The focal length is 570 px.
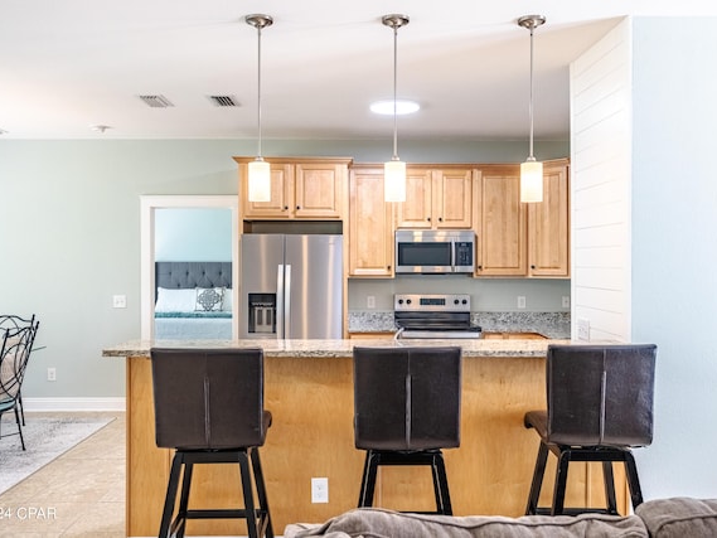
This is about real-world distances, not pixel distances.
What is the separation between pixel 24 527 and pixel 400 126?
360 centimetres

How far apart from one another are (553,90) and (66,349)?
457cm

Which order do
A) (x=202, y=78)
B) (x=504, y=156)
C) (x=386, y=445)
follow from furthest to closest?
(x=504, y=156) > (x=202, y=78) > (x=386, y=445)

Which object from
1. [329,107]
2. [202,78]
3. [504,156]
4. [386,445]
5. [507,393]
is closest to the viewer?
[386,445]

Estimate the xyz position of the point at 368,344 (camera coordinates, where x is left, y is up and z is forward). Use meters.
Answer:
(-0.04, -0.32, 2.46)

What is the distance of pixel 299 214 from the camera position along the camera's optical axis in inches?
184

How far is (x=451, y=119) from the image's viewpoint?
14.3 feet

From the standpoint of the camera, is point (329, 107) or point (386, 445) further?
point (329, 107)

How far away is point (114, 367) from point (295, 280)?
2.00 meters

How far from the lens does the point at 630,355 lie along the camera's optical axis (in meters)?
2.14

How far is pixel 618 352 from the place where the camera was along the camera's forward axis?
84.0 inches

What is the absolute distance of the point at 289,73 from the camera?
3.36 metres

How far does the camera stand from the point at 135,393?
105 inches

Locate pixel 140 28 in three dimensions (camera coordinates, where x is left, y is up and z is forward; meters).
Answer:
(1.02, 1.12, 2.69)

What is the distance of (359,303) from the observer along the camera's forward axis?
5192 mm

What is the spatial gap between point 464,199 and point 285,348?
2.82 m

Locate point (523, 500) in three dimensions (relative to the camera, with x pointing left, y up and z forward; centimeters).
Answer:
(-76, -107, 263)

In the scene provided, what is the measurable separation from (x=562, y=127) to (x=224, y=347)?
11.7 feet

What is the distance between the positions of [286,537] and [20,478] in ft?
10.6

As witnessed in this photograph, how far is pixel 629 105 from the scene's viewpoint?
2.52 meters

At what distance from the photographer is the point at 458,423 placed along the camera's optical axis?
2161mm

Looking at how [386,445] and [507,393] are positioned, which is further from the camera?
[507,393]

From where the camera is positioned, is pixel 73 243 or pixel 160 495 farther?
pixel 73 243
